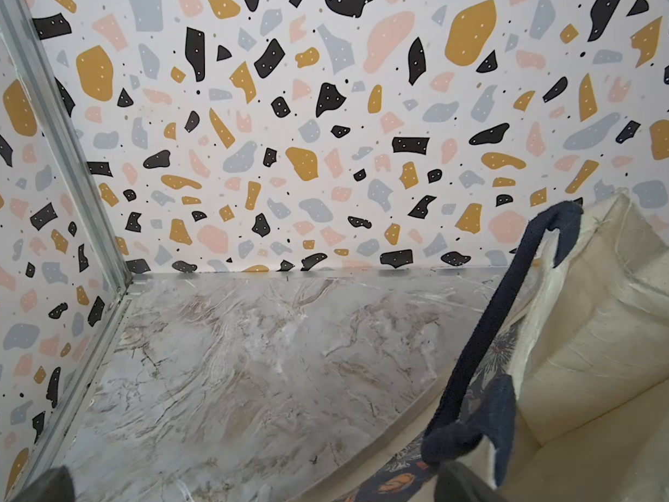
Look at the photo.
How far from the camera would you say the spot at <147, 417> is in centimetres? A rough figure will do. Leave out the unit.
42
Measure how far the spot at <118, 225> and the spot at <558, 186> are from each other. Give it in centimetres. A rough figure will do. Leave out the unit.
72
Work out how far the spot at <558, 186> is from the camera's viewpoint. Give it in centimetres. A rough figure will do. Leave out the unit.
65
